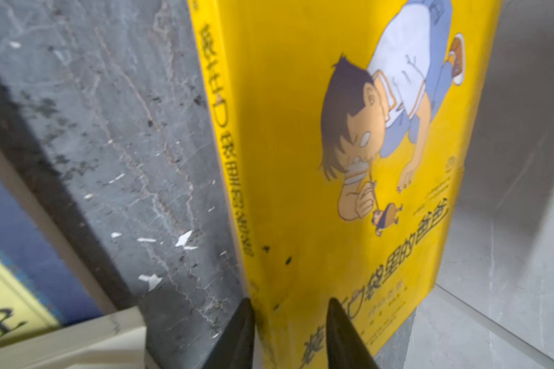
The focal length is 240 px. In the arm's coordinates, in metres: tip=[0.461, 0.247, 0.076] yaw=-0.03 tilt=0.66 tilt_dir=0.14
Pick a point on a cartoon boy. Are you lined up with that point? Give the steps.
Cartoon boy: pixel (382, 103)
Spot straight below the gripper: (288, 308)
Gap right in the image ≈ 0.042 m
Gap up in the image ≈ 0.072 m
Image right, in the arm's axes = (cos(yaw), sin(yaw)) = (cos(-0.03), sin(-0.03)) = (1.000, -0.030)
Image up, in the arm's axes = (-sin(yaw), cos(yaw)) = (0.030, 1.000)
Move = gap right × image right + gap up × image up = 0.042 × (1.000, -0.030) + 0.072 × (0.030, 1.000) = (0.044, 0.071) m
New position = tip + move = (0.461, 0.247) + (0.044, 0.071) = (0.505, 0.318) m
Length of the move = √(0.044² + 0.071²) = 0.084 m
Lined up (within 0.02 m)? 0.084 ≥ 0.02, so no
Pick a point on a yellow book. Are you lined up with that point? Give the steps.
Yellow book: pixel (345, 52)
Spot straight below the gripper: (288, 308)
Gap right in the image ≈ 0.020 m
Gap up in the image ≈ 0.088 m
Image right, in the arm's axes = (cos(yaw), sin(yaw)) = (cos(-0.03), sin(-0.03)) = (1.000, -0.030)
Image up, in the arm's axes = (-sin(yaw), cos(yaw)) = (0.030, 1.000)
Move = gap right × image right + gap up × image up = 0.020 × (1.000, -0.030) + 0.088 × (0.030, 1.000) = (0.023, 0.087) m
New position = tip + move = (0.461, 0.247) + (0.023, 0.087) = (0.484, 0.334) m
Length of the move = √(0.023² + 0.087²) = 0.090 m
Lined up (within 0.02 m)? 0.090 ≥ 0.02, so no
